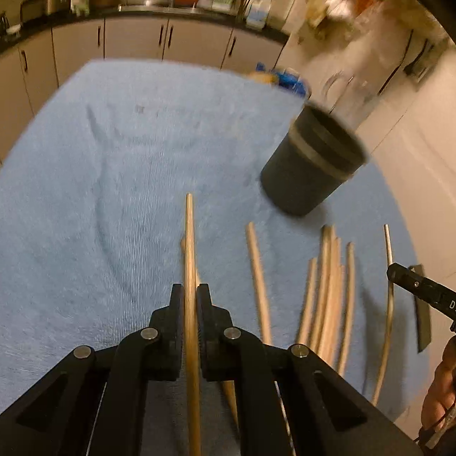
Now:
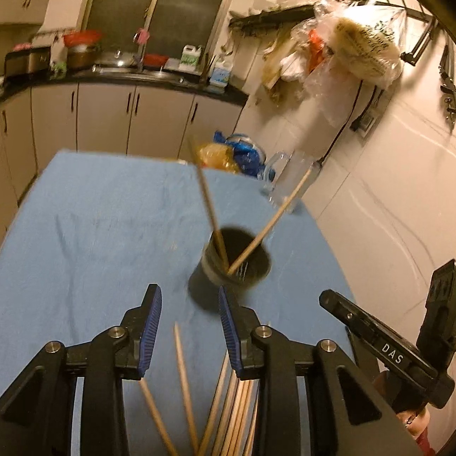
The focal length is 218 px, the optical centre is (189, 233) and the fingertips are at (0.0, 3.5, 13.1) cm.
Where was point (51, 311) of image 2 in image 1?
[70, 202]
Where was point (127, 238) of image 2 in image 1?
[180, 125]
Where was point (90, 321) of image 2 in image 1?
[127, 211]
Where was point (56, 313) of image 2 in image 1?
[79, 205]
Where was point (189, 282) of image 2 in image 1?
[261, 177]
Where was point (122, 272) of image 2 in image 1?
[175, 156]
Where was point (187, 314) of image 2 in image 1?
[262, 213]
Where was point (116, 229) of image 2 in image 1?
[164, 116]
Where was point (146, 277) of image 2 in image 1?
[206, 162]
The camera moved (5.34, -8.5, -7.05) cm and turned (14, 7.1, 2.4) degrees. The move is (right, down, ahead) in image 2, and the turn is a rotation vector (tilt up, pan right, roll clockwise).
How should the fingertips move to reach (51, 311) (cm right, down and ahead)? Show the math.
Same point in image 1: (70, 202)
Lens distortion: too large to triangulate
Depth by eye ≈ 23.9 cm
Right of the camera ≈ -19.0 cm
Down from the camera ≈ 10.5 cm
Offset = (right, down, depth) - fingertips = (-19.0, 10.5, 23.9) - (0.0, 3.5, 13.1) = (-19.0, 7.0, 10.8) cm
Between the fingers? no
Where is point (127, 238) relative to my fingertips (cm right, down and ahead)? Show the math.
Same point in image 1: (180, 125)
Lens distortion: too large to triangulate
Depth by eye ≈ 35.8 cm
Right of the camera ≈ -10.6 cm
Down from the camera ≈ 0.9 cm
Offset = (right, down, depth) - fingertips = (-10.6, 0.9, 35.8) - (0.0, 3.5, 13.1) = (-10.6, -2.6, 22.7) cm
Between the fingers? no
